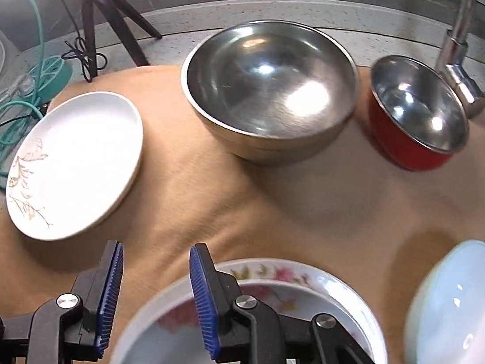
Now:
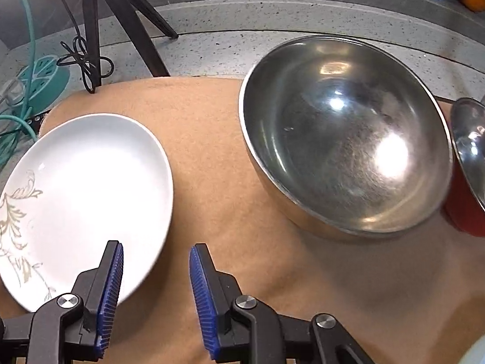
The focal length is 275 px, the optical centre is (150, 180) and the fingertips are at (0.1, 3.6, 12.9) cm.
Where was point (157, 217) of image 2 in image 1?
[131, 161]
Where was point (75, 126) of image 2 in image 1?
[75, 103]
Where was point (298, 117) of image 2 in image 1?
[233, 79]
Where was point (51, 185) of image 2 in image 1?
[55, 150]
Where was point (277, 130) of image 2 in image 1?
[216, 88]
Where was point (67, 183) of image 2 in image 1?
[68, 147]
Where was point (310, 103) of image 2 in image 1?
[241, 68]
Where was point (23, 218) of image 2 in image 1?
[31, 175]
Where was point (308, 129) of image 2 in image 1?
[242, 87]
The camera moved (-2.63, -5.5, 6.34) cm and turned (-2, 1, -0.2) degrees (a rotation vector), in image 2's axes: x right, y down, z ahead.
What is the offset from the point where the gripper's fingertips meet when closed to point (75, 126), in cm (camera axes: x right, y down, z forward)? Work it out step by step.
In image 1: (75, 103)
Lens distortion: too large to triangulate
Depth by eye ≈ 24.7 cm
Right of the camera ≈ -7.0 cm
Down from the camera ≈ -5.1 cm
Offset = (right, down, depth) - fingertips = (-7.0, -5.1, 24.7) - (0.1, 3.6, 12.9) = (-7.1, -8.7, 11.8) cm
If I closed now, would that point be between the fingertips? no
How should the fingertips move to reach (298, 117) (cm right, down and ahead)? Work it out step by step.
In image 1: (233, 79)
Lens distortion: too large to triangulate
Depth by eye ≈ 16.0 cm
Right of the camera ≈ 9.8 cm
Down from the camera ≈ -4.2 cm
Offset = (right, down, depth) - fingertips = (9.8, -4.2, 16.0) - (0.1, 3.6, 12.9) = (9.7, -7.8, 3.1) cm
If I closed now, would that point be between the fingertips? no
